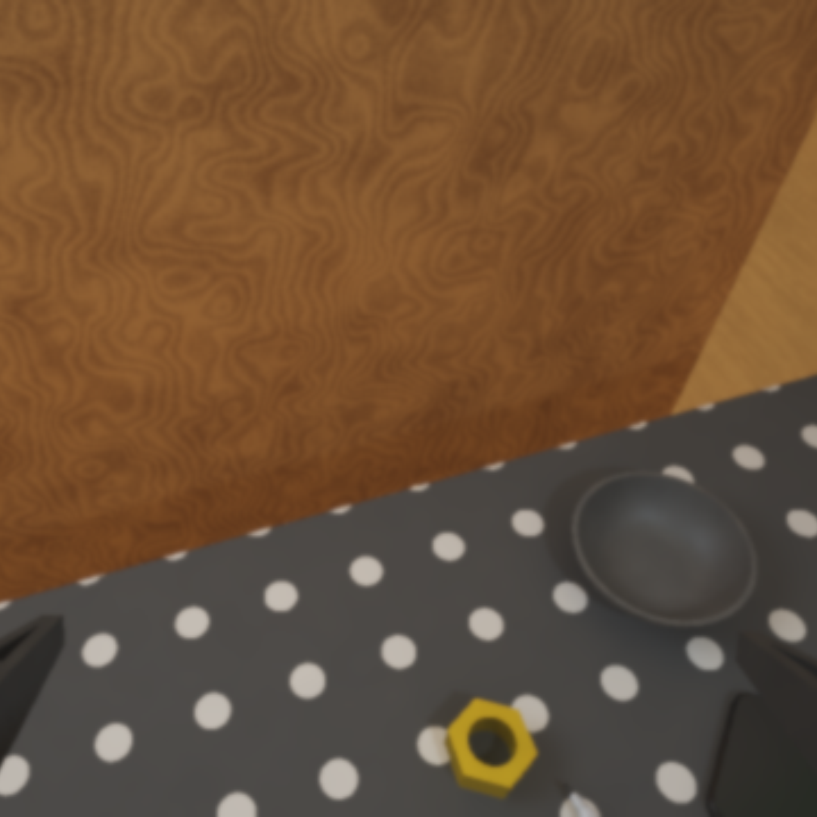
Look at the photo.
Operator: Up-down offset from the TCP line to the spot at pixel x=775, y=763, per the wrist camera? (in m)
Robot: down by 0.201 m
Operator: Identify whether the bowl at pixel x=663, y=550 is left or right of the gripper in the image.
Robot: right
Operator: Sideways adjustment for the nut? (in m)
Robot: right by 0.078 m
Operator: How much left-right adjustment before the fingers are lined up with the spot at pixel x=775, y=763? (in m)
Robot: right by 0.210 m
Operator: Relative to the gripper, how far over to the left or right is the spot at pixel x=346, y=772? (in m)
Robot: left by 0.004 m
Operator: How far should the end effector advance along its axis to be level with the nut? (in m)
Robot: 0.256 m
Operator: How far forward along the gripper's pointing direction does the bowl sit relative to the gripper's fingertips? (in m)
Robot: 0.350 m
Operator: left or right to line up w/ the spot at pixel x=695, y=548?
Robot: right
